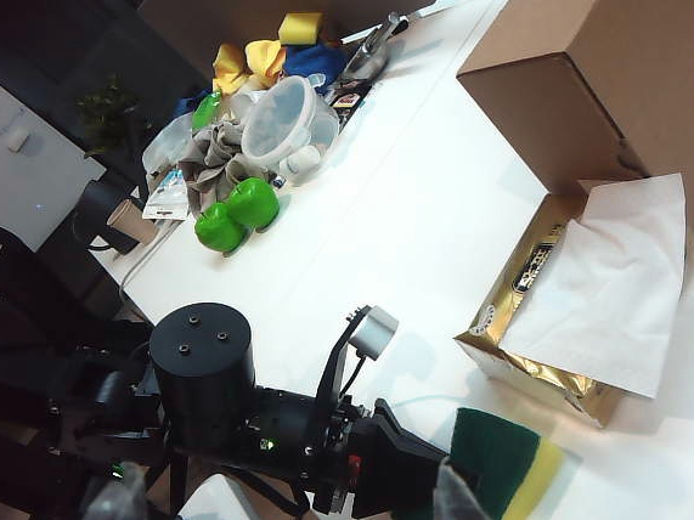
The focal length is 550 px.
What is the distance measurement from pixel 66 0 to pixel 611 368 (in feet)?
13.125

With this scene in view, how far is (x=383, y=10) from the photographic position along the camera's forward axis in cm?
98.3

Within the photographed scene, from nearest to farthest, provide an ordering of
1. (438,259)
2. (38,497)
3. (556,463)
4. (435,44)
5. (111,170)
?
(556,463), (38,497), (438,259), (435,44), (111,170)

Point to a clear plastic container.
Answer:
(289,117)

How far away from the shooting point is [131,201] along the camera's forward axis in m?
1.430

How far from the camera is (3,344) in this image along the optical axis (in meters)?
0.383

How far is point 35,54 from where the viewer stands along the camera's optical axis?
339.4cm

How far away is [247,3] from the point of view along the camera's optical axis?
1.204 meters

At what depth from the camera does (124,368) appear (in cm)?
38.3

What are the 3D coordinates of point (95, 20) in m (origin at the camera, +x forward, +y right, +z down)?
(3.509, -1.591, -1.518)

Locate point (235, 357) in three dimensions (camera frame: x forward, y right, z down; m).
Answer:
(0.325, -0.066, 0.058)

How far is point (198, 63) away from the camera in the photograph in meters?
1.648

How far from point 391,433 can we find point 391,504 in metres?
0.043

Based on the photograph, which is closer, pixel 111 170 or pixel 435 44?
pixel 435 44

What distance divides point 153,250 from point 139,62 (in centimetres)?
283.7

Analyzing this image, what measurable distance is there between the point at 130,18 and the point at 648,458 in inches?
157.61

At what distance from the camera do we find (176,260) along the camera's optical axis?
1131 mm

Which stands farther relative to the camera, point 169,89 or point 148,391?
point 169,89
